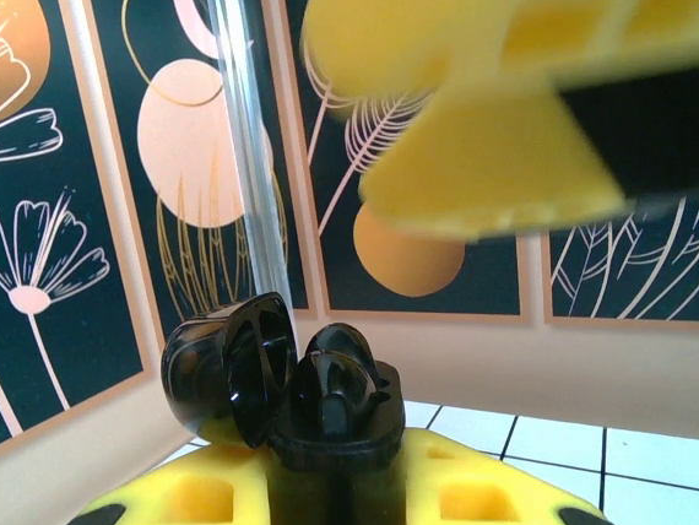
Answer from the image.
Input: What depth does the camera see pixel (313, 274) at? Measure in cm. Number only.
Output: 82.6
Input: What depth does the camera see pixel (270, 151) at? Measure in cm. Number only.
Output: 80.8
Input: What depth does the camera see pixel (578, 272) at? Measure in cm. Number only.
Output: 62.8
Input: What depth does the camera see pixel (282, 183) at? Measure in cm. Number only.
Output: 81.1
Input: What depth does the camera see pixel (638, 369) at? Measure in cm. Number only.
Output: 61.5
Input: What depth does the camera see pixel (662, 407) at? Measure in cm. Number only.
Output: 61.0
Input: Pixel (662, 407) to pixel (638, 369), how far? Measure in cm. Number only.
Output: 5.5
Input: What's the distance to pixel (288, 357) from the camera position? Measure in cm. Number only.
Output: 8.4
